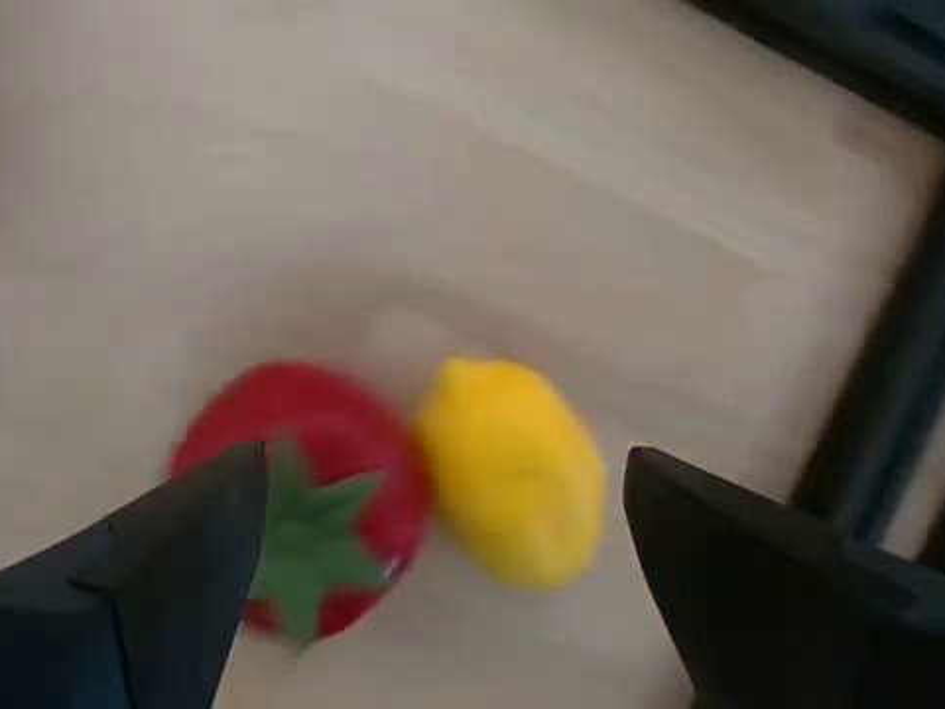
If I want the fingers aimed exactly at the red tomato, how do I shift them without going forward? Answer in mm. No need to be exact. 34 mm left, 25 mm down
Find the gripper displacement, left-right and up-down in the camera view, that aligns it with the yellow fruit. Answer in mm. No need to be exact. 18 mm right, 28 mm down
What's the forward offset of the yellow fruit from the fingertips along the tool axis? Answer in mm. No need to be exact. about 43 mm
